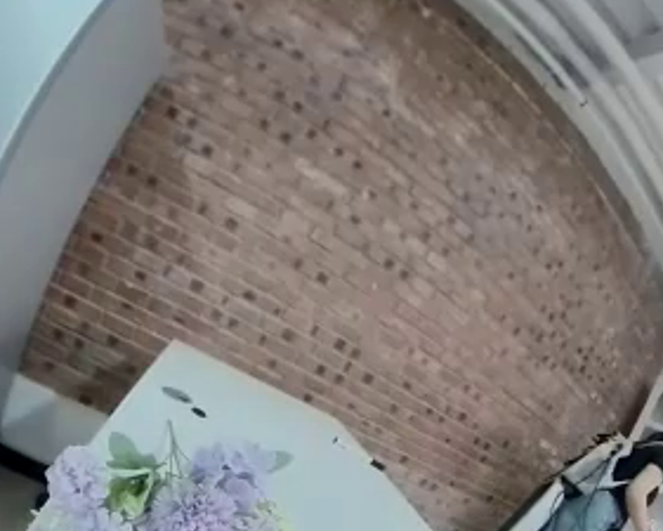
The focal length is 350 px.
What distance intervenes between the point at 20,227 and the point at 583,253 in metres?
2.265

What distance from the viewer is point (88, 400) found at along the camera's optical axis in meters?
0.987

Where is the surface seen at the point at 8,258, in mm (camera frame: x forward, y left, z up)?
(615, 691, 66)

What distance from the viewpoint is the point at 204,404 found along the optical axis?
578mm

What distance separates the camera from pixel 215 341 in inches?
45.29

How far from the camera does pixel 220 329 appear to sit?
1.157m

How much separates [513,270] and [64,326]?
1.793 metres

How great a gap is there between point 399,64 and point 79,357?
1.584 metres

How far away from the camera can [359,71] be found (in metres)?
1.354

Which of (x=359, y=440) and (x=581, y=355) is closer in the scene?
(x=359, y=440)

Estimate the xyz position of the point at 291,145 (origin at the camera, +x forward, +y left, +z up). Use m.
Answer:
(1.260, 0.128, 0.414)

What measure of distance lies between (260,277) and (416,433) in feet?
3.065

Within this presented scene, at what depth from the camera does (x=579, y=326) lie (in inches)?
69.79

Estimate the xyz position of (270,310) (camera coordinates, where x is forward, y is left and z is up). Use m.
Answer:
(1.219, 0.209, -0.149)

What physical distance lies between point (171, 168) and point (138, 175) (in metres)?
0.108

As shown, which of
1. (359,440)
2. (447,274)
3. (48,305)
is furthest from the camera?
(447,274)

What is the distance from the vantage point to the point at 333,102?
131.5cm

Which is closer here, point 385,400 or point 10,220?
point 10,220

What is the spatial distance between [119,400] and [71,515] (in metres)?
1.085

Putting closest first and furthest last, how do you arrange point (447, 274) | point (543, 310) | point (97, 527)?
1. point (97, 527)
2. point (447, 274)
3. point (543, 310)

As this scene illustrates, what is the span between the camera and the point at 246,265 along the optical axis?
1.195 m

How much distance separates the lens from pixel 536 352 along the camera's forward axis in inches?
65.34

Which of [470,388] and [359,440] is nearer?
[359,440]
